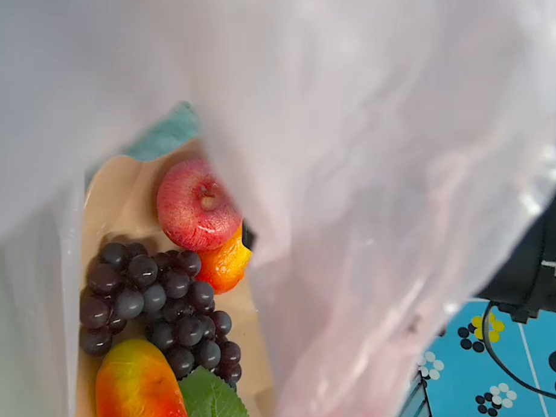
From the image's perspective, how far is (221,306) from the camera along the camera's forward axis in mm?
350

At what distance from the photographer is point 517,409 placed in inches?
25.87

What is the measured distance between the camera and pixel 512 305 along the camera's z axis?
19.8 cm

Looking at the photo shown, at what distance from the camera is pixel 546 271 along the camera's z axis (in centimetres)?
18.0

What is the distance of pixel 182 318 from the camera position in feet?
0.854

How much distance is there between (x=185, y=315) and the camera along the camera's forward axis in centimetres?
26.5

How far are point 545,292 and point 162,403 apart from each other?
192 millimetres

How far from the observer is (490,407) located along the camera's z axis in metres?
0.676

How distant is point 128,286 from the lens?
9.40 inches

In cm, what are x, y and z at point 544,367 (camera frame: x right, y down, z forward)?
(40.5, 23.0, 63.5)

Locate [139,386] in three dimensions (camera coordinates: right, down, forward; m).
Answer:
(-0.076, 0.091, 0.211)

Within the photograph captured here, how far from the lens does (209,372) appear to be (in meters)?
0.267

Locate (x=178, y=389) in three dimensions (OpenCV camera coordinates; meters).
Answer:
(-0.059, 0.100, 0.229)
